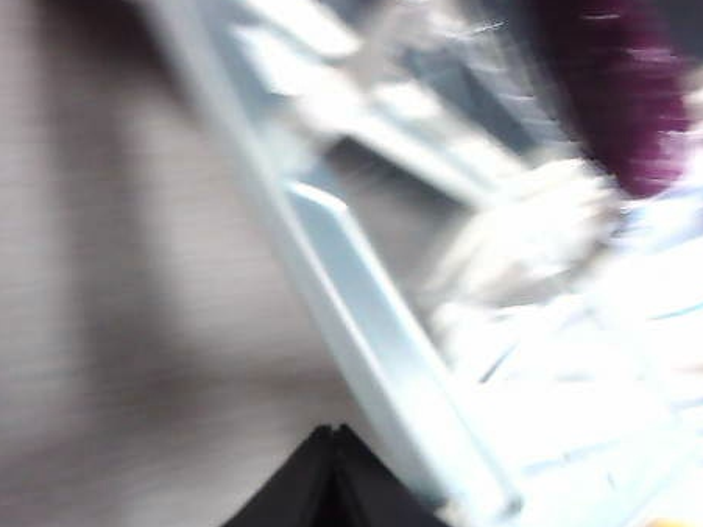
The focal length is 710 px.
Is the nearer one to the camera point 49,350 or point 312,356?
point 49,350

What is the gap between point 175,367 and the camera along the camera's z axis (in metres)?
0.19

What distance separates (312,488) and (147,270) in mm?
111

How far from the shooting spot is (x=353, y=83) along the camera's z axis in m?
0.25

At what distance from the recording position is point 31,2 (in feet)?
0.66

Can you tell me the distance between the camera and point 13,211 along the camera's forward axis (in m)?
0.17

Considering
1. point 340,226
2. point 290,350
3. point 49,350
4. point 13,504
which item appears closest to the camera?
point 13,504

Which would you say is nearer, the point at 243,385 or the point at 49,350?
the point at 49,350

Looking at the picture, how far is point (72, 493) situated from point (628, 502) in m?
0.25

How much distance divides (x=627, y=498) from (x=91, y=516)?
249 millimetres

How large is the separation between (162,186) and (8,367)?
0.08 m

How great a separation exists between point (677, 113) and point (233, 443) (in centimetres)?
17.6

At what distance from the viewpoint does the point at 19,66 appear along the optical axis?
18.6cm

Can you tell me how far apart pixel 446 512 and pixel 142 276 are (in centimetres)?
10.3

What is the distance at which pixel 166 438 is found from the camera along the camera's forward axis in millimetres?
175

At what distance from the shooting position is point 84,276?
0.576 feet

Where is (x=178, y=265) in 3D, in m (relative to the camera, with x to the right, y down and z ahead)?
(-0.051, 0.001, 0.207)

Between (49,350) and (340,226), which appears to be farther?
(340,226)

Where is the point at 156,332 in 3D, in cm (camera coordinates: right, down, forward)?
(-5.2, 1.9, 18.8)

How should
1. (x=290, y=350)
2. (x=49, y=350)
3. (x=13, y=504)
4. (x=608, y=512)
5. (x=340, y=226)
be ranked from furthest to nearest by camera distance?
(x=608, y=512) > (x=290, y=350) > (x=340, y=226) > (x=49, y=350) > (x=13, y=504)

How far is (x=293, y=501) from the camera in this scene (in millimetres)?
97

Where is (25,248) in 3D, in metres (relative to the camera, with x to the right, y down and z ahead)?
(-0.076, -0.003, 0.164)

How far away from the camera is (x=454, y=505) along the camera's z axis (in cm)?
14.8
